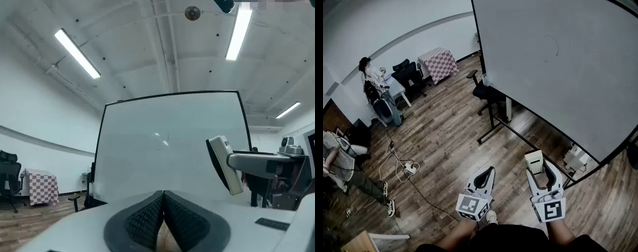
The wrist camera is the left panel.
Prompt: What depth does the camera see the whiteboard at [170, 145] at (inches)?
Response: 27.5in

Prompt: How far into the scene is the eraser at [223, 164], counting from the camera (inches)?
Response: 5.9in

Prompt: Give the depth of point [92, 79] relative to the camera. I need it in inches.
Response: 109.9in

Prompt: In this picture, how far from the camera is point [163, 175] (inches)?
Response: 24.6in

